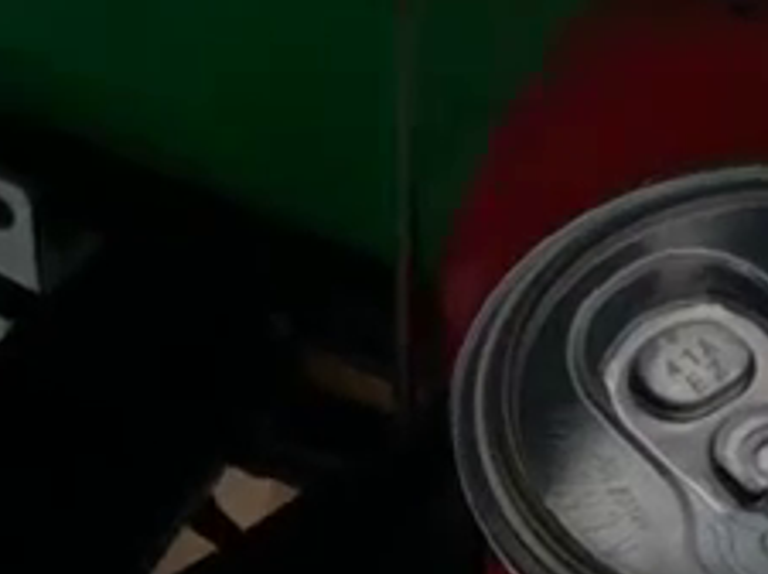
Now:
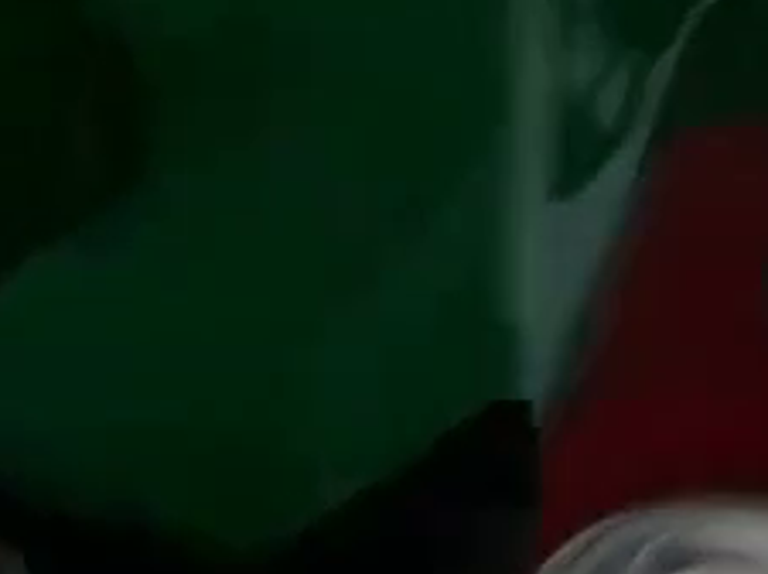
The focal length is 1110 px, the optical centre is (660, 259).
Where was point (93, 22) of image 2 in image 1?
out of view
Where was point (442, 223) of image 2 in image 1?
out of view
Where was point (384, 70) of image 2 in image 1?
out of view
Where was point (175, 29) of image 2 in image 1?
out of view
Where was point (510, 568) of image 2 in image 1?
on the gripper
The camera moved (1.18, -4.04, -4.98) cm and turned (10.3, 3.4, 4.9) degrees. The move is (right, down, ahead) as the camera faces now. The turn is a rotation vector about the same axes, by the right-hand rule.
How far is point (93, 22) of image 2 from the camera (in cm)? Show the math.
Same point in image 1: out of view, so can't triangulate
Estimated depth ~ 24.1 cm
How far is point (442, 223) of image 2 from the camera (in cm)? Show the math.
Same point in image 1: out of view, so can't triangulate
Estimated depth ~ 25.3 cm
